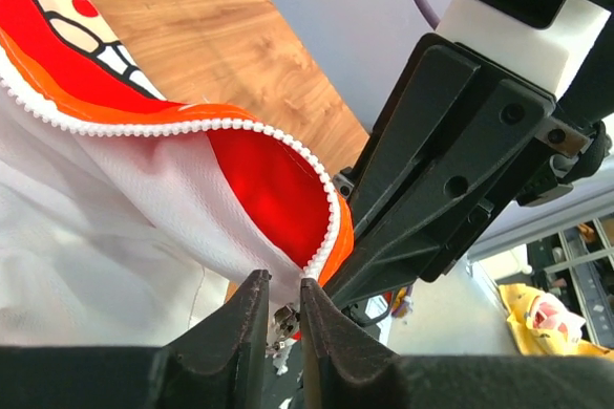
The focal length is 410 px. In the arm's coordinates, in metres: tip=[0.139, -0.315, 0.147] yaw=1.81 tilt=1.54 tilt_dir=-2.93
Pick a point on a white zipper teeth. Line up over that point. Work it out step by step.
White zipper teeth: at (43, 108)
Spot straight below the gripper: (117, 369)
Error right in the picture ≈ -0.092 m
Error up in the picture ≈ 0.038 m
Picture right, in the arm's axes = (cos(yaw), sin(yaw)) = (cos(1.81), sin(1.81)) = (-0.237, 0.972)
Picture up, in the arm's axes = (-sin(yaw), cos(yaw)) = (-0.972, -0.237)
Move = error right · picture right + error up · picture up = -0.092 · (-0.237, 0.972) + 0.038 · (-0.972, -0.237) = (-0.015, -0.098) m
Target = tip + move = (0.139, -0.315) + (-0.015, -0.098) = (0.124, -0.413) m
Length of the move = √((-0.015)² + (-0.098)²) = 0.099 m
Lined up to begin with (within 0.02 m)? 0.099 ≥ 0.02, so no
